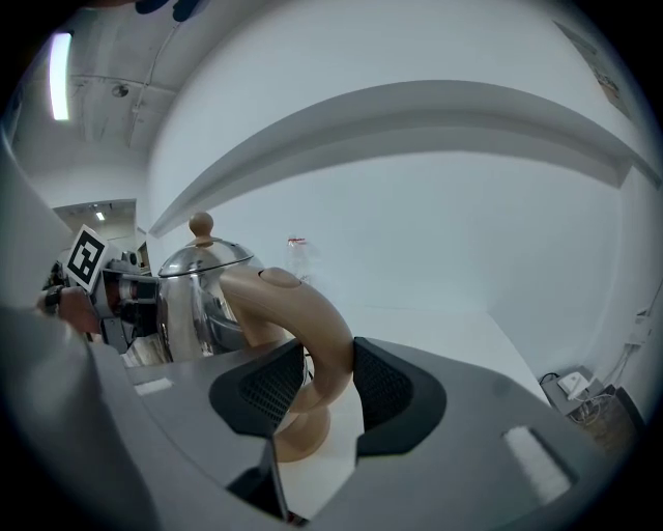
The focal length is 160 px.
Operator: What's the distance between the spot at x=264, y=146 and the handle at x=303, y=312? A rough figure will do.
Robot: 31 inches
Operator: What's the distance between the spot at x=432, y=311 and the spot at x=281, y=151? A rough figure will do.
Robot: 33 inches
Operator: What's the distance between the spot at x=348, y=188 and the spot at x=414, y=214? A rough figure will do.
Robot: 9 inches
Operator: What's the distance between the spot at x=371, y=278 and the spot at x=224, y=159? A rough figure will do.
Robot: 34 inches
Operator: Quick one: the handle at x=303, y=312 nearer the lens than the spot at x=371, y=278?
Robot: yep
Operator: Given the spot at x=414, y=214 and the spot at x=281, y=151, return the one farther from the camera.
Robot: the spot at x=281, y=151
